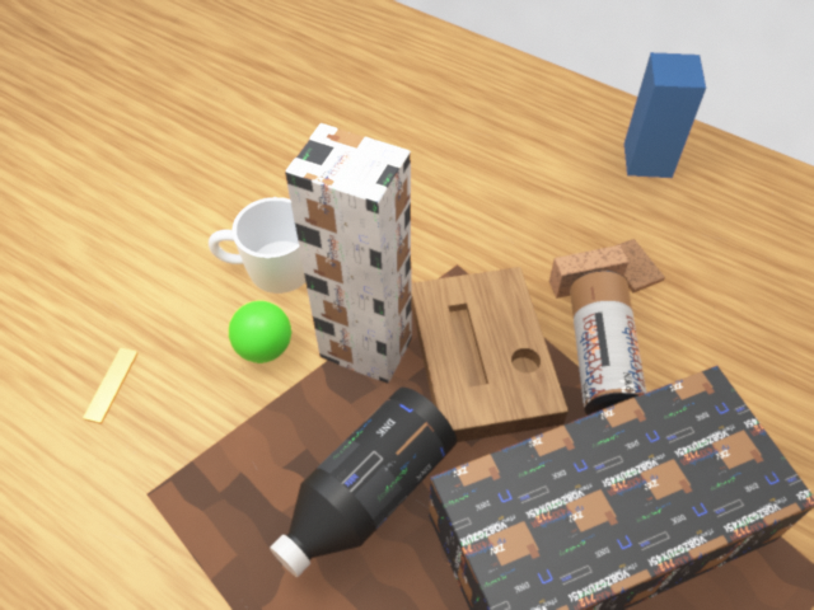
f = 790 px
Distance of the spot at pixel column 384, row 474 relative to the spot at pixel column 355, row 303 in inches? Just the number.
5.3

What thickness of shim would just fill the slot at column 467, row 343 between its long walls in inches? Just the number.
0.7

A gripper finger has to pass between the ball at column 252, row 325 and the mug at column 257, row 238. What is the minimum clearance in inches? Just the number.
1.3

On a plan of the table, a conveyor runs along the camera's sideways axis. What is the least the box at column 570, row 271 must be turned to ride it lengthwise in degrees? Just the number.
14

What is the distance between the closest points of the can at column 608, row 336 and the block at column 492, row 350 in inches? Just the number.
0.6

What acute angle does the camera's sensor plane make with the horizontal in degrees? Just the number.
35

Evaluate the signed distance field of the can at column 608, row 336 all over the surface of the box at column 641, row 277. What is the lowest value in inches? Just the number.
1.0

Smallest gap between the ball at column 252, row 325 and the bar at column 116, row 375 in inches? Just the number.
3.6

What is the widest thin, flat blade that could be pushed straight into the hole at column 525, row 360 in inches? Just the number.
1.0

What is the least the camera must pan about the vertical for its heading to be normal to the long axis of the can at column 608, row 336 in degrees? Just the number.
89

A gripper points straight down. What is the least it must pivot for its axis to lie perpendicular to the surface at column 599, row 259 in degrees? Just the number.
1

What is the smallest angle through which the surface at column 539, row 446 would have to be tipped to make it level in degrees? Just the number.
0

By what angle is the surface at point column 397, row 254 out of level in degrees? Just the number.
90

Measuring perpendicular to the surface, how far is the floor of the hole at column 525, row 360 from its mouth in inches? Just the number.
0.7

